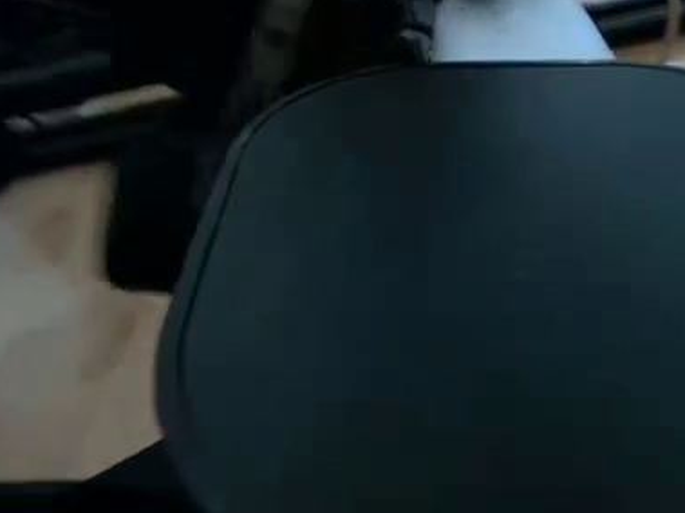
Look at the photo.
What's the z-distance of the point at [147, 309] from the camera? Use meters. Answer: 0.366
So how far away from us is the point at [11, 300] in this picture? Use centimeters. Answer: 42.0
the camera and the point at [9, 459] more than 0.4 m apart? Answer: no
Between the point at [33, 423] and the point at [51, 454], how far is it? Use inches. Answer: 1.2
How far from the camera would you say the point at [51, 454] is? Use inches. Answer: 11.5
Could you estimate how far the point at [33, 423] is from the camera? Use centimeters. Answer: 31.4
